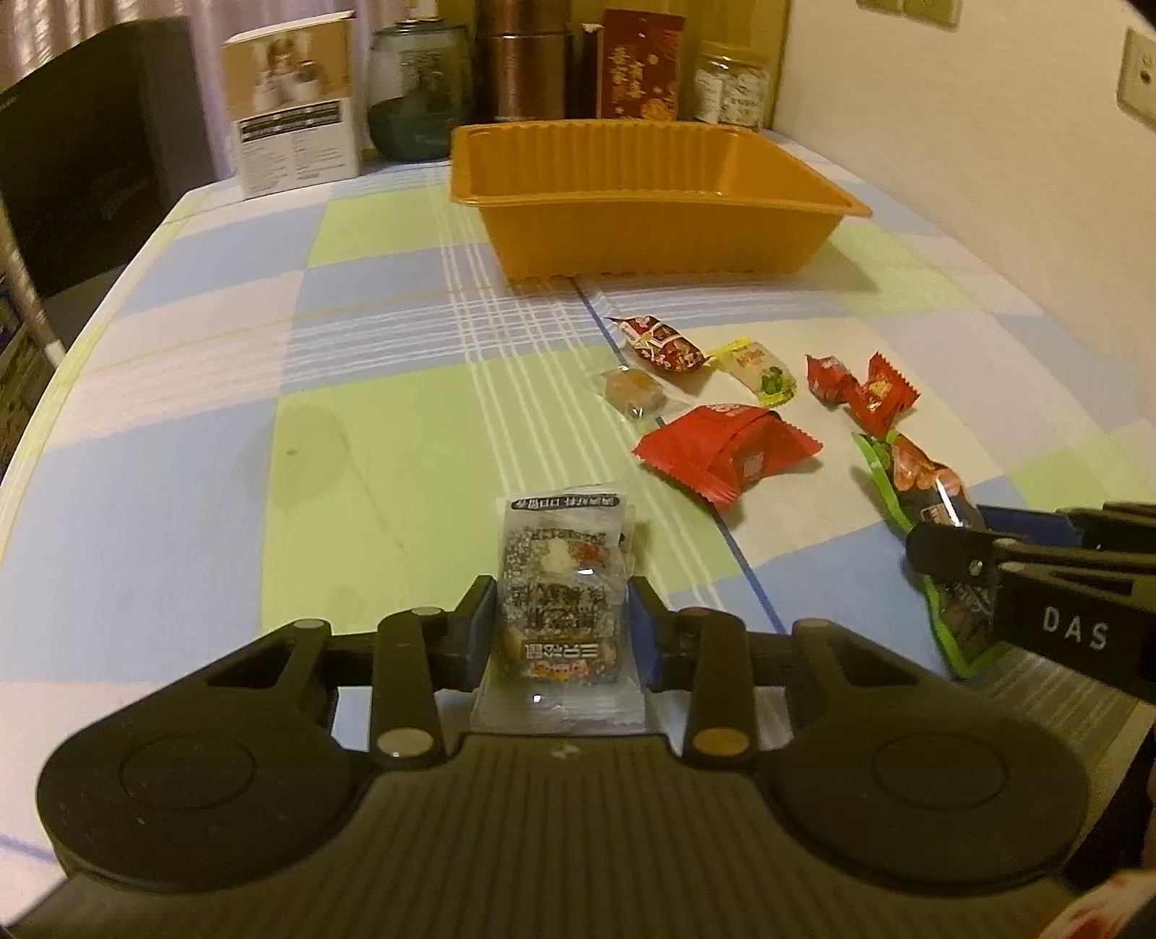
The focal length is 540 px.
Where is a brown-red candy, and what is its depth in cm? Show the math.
Pixel: (662, 344)
Endpoints: (618, 318), (697, 368)
Apparent span = √((697 − 618)² + (368 − 318)²) = 93 px
True span ≈ 4.6 cm
Depth = focal length × true span / apparent span = 540 × 4.6 / 93 = 26.7 cm
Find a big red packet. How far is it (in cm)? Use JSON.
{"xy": [723, 452], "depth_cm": 19.3}
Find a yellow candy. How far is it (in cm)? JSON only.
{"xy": [759, 369], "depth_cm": 24.5}
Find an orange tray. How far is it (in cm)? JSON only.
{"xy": [651, 224], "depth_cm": 29.1}
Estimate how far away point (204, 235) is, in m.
0.40
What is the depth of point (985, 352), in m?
0.30
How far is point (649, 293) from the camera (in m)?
0.32
